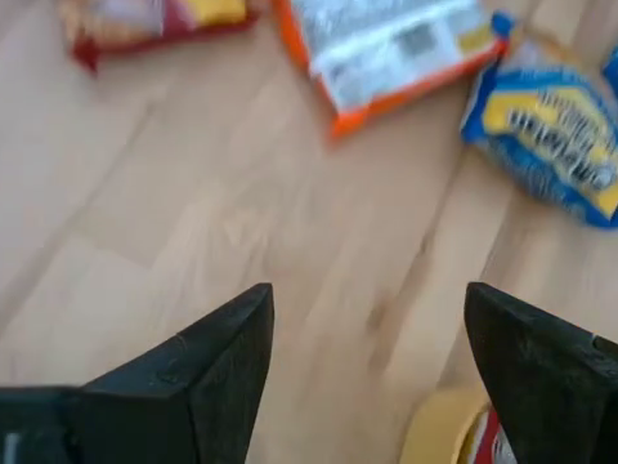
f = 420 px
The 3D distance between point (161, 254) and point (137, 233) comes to 2 cm.
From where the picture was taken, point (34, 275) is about 23 cm away.
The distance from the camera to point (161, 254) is 24 cm.
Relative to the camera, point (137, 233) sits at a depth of 24 cm.
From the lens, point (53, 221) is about 23 cm away.
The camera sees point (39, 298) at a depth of 23 cm.
